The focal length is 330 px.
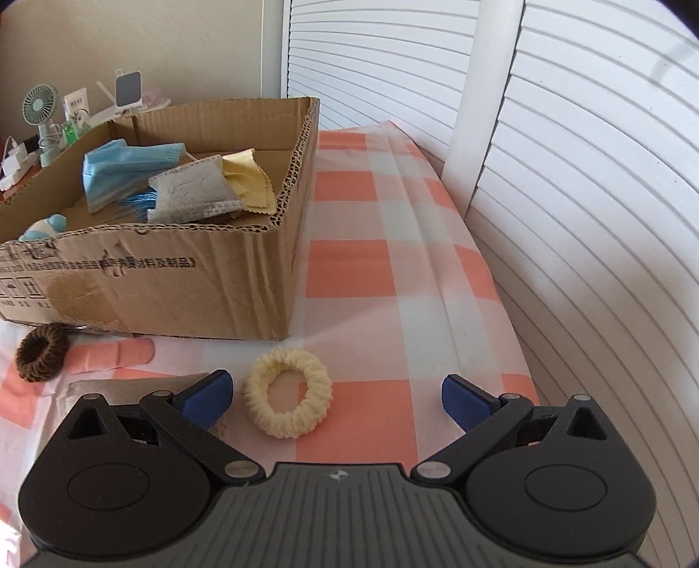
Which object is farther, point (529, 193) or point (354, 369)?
point (529, 193)

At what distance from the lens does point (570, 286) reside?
227 mm

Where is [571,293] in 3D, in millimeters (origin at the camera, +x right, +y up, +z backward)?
(196, 5, -228)

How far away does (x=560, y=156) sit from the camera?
0.650 ft

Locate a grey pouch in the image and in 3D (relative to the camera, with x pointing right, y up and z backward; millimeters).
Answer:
(197, 192), at (-97, 71, -196)

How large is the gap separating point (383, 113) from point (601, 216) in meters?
0.379

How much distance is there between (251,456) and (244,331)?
0.062m

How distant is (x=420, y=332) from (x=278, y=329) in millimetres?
78

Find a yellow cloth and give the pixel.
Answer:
(249, 184)

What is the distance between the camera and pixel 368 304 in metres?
0.192

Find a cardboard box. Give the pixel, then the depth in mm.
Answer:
(197, 280), 131 mm

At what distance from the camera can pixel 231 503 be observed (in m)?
0.051

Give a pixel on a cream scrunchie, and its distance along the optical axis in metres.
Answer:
[286, 398], 0.150 metres

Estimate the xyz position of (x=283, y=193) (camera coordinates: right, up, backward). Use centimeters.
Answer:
(-2.6, 4.7, -13.9)

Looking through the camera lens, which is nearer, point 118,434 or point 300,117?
point 118,434

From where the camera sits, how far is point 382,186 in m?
0.288

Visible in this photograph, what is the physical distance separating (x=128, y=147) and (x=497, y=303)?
11.92 inches

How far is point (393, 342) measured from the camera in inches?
6.85

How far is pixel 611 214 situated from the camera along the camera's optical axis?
173 mm

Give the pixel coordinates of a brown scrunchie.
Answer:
(43, 352)

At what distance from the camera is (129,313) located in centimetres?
14.8

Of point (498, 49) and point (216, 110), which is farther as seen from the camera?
point (216, 110)
